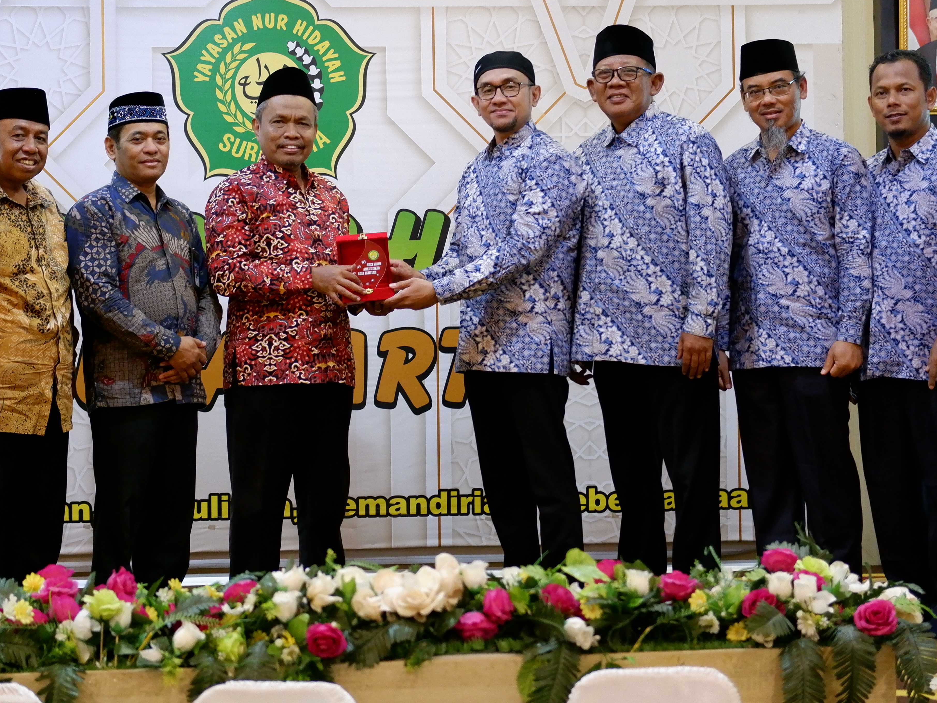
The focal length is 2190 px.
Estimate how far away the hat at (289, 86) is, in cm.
628.0
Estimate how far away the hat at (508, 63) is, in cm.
635.0
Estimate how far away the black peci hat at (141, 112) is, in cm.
645.0
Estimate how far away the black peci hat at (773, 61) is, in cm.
645.0
